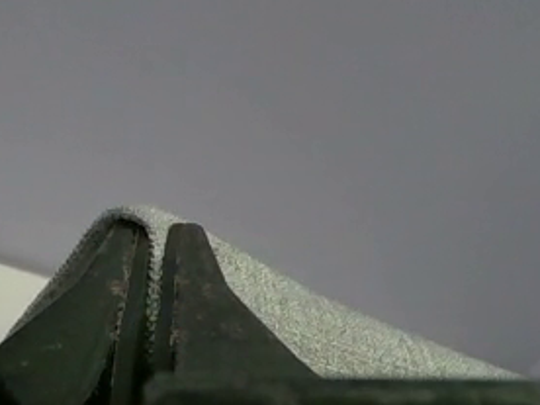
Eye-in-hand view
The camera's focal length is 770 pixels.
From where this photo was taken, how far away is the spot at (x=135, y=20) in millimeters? Roughly 718 mm
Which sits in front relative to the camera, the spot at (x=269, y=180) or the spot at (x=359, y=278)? The spot at (x=269, y=180)
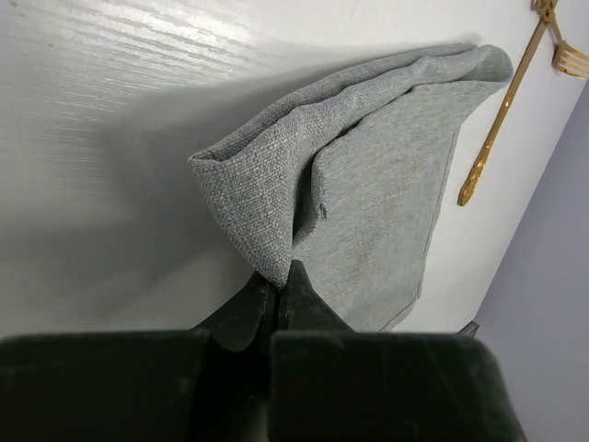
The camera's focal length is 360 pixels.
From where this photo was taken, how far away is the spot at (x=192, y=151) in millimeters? Roughly 128 mm
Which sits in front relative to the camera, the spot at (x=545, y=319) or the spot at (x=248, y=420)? The spot at (x=248, y=420)
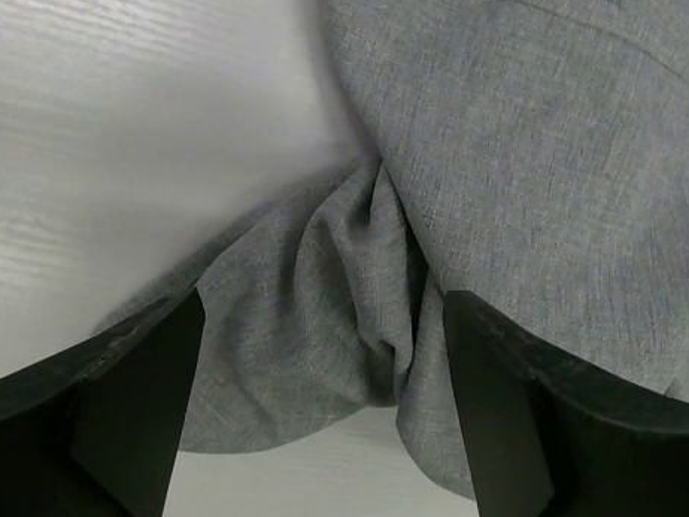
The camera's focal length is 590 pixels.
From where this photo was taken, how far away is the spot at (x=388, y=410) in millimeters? Roughly 253 mm
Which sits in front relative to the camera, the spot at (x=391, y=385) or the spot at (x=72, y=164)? The spot at (x=72, y=164)
